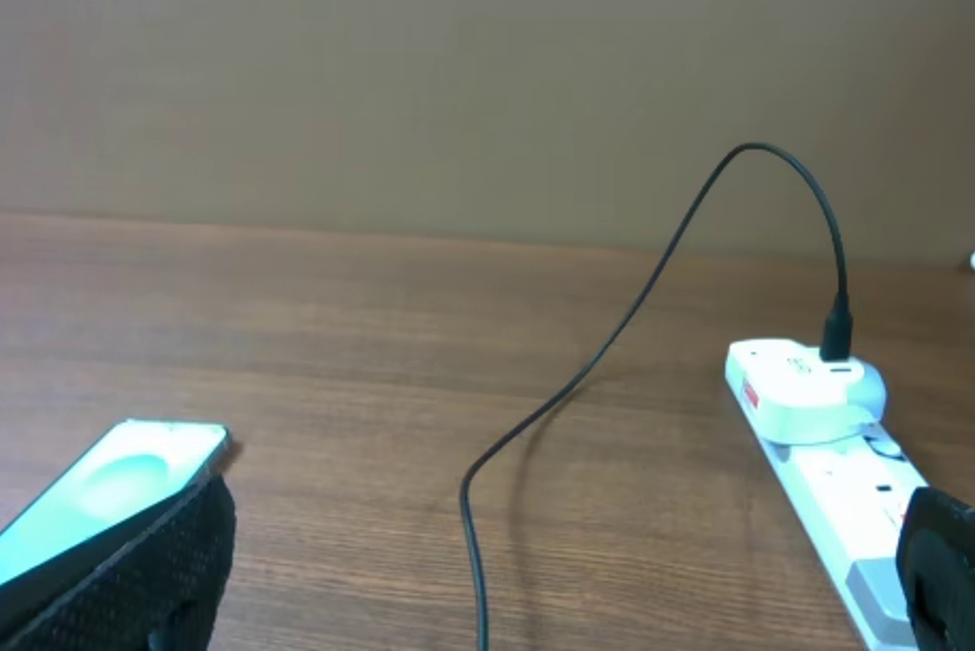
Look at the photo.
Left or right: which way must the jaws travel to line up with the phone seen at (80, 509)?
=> left
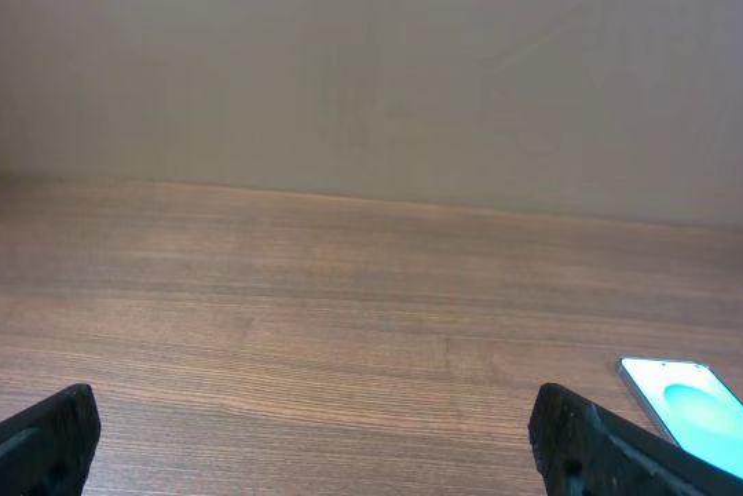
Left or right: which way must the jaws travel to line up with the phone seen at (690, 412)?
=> right
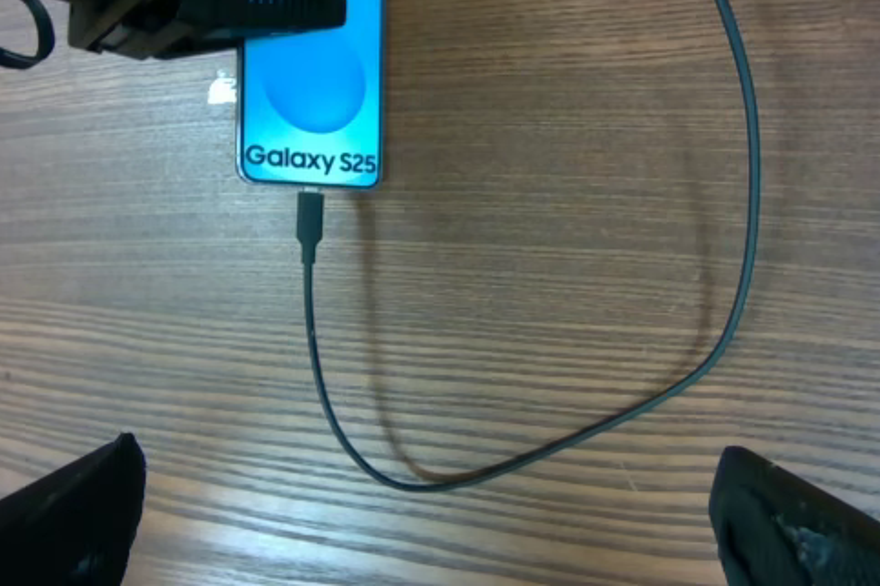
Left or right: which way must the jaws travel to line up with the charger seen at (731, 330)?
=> right
